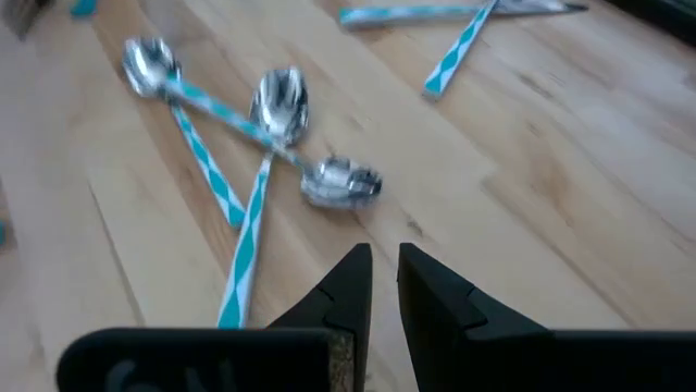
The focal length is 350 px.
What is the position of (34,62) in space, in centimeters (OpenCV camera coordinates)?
(-25.0, -10.4, 27.2)

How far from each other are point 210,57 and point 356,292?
10.62 inches

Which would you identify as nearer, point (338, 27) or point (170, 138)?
point (170, 138)

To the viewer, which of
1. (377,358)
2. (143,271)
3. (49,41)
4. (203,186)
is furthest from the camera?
(49,41)

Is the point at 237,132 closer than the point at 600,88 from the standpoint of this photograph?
Yes

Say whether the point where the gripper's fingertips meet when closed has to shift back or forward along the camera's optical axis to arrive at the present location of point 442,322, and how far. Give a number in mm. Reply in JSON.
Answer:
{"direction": "back", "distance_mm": 40}

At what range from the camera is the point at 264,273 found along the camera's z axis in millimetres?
188

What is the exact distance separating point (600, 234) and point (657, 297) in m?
0.040

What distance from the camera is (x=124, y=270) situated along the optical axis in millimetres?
188

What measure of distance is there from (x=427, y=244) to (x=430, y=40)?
184 mm

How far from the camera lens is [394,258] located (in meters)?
0.193

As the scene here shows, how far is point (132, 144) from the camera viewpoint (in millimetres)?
232

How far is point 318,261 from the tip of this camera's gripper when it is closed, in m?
0.089

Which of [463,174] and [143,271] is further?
[463,174]

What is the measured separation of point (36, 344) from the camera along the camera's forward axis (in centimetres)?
16.8

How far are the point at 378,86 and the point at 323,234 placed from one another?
126 mm

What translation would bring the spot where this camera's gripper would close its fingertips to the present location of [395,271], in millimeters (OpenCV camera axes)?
(12, 22, 81)

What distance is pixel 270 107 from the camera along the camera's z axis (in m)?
0.232

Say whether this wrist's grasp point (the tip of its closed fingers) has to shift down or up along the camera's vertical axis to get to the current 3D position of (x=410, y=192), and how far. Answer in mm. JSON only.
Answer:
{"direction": "up", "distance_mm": 21}

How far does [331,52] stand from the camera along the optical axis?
0.927 feet

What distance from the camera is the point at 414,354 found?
0.290 feet

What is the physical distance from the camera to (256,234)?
0.191 metres

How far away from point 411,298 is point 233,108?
210 millimetres

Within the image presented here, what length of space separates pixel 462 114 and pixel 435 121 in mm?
21

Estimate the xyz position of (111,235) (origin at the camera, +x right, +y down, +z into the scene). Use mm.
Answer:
(-138, 22, 198)

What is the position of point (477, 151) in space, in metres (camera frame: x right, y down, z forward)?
(0.082, -0.029, 0.232)

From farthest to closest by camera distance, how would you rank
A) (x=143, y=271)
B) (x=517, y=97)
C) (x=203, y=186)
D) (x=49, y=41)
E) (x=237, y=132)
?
(x=49, y=41), (x=517, y=97), (x=237, y=132), (x=203, y=186), (x=143, y=271)
